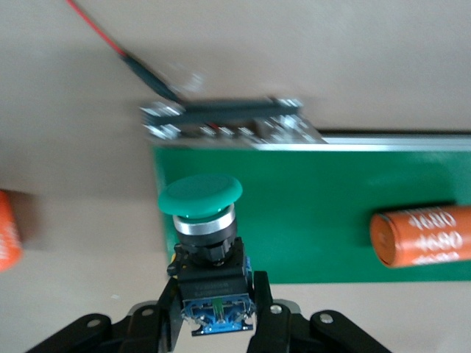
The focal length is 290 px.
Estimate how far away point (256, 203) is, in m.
0.238
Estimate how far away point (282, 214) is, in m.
0.243
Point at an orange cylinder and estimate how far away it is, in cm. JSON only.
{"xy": [417, 237], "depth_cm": 22.6}
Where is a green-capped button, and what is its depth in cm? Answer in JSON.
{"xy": [202, 195], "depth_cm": 13.0}
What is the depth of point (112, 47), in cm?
24.0
